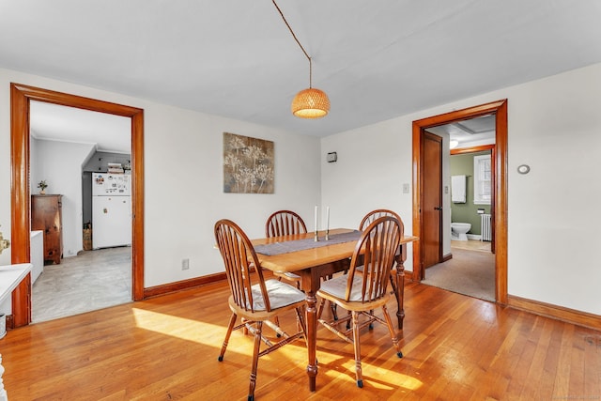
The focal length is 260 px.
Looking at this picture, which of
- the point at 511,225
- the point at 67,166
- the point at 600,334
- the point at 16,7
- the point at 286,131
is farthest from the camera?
the point at 67,166

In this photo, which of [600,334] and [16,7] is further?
[600,334]

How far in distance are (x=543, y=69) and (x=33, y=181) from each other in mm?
7239

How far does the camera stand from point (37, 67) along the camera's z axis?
2.18 m

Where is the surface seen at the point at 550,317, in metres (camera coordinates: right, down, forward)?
(2.25, 1.06, 2.38)

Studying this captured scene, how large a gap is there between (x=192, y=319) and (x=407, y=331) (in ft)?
6.09

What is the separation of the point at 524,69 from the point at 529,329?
86.5 inches

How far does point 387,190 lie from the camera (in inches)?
148

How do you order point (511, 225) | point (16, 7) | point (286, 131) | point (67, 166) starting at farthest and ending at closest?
1. point (67, 166)
2. point (286, 131)
3. point (511, 225)
4. point (16, 7)

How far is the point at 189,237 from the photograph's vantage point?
3.24 meters

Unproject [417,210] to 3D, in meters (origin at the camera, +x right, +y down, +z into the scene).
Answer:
(1.49, 0.13, 3.37)

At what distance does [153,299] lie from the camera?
9.45ft

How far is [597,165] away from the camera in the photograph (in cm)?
222

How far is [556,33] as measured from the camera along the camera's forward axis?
5.83 feet

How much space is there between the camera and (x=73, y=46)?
6.23 ft

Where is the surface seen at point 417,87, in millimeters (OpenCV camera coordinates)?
(1173, -1130, 2650)

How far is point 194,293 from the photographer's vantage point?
10.0 ft

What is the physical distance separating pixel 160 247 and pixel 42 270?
7.77ft

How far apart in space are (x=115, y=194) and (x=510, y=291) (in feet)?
23.6

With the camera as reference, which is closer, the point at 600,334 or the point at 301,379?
the point at 301,379

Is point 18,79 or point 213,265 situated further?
point 213,265

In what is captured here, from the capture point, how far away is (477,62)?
2150 millimetres

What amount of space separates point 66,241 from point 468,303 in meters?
6.49
